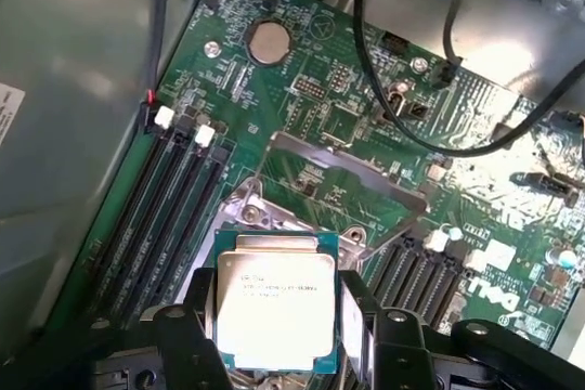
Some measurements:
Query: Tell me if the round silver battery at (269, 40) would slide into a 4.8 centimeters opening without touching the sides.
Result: Yes
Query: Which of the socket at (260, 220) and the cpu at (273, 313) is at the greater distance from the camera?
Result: The socket
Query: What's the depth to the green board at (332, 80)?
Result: 20.9 centimeters
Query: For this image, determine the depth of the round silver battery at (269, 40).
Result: 20.5 centimeters
